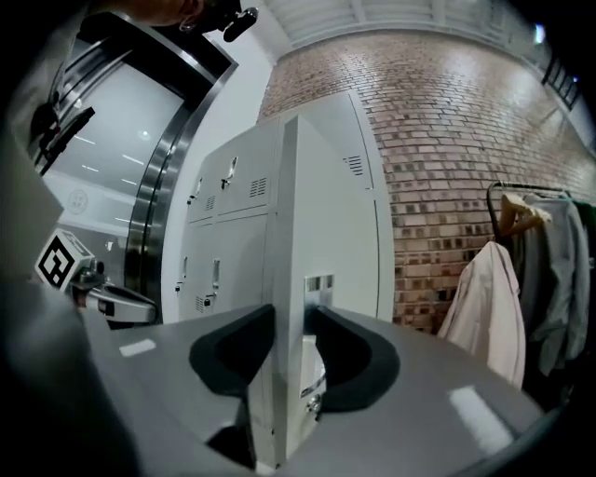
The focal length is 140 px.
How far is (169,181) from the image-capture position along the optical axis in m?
0.597

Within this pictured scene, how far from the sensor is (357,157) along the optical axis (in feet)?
0.908

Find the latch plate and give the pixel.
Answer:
(318, 284)

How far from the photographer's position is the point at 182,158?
652 millimetres

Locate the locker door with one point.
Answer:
[335, 233]
